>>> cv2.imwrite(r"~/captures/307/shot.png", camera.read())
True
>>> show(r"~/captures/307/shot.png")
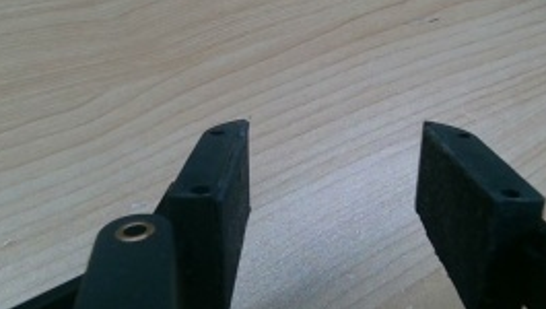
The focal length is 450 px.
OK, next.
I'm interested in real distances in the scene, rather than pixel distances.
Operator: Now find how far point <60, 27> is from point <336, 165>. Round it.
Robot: Somewhere around 6 inches.
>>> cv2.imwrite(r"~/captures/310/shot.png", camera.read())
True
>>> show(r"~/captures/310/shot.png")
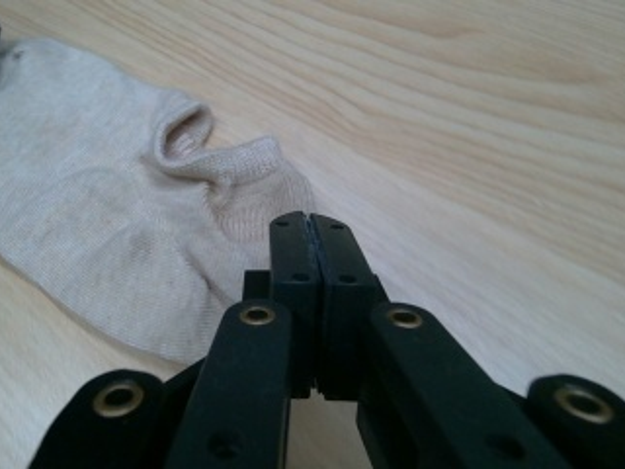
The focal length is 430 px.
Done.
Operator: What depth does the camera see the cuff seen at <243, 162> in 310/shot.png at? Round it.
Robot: I'd say 5 inches.
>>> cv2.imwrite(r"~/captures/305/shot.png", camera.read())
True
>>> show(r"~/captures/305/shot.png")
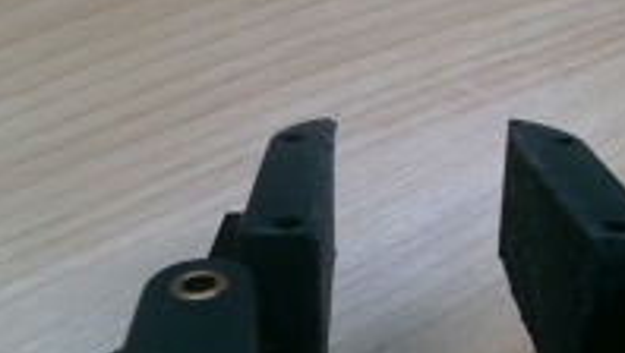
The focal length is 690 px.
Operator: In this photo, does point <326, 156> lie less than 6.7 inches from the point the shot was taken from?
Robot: Yes.
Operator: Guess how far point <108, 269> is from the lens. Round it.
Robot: 5 inches from the camera.
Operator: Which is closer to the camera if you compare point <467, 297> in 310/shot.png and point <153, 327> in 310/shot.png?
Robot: Going with point <153, 327> in 310/shot.png.
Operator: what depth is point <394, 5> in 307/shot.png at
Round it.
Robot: Approximately 9 inches.
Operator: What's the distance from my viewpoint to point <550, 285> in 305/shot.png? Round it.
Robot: Roughly 3 inches.
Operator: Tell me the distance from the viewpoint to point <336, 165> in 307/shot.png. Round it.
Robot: Looks like 6 inches.
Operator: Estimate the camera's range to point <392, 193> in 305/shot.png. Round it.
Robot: Estimated at 6 inches.
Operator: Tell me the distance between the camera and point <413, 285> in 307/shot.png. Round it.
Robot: Looks like 5 inches.
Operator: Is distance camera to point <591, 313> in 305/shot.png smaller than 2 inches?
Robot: No.
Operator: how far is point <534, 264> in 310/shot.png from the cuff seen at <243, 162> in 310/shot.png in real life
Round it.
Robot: Just about 3 inches.
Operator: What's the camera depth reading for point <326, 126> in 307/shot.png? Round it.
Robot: Approximately 7 inches.
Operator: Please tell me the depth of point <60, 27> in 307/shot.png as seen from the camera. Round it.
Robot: Looks like 8 inches.
